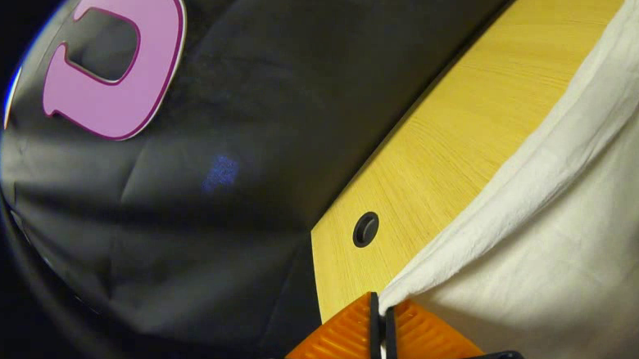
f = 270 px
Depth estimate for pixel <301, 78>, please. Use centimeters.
approx. 32.2cm
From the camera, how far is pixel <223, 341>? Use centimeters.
approx. 47.1cm
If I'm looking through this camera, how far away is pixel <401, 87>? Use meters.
approx. 0.351m
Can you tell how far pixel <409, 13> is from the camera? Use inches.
approx. 11.1in
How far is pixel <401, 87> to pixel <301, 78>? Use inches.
approx. 5.8in
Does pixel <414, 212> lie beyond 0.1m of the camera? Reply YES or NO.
YES
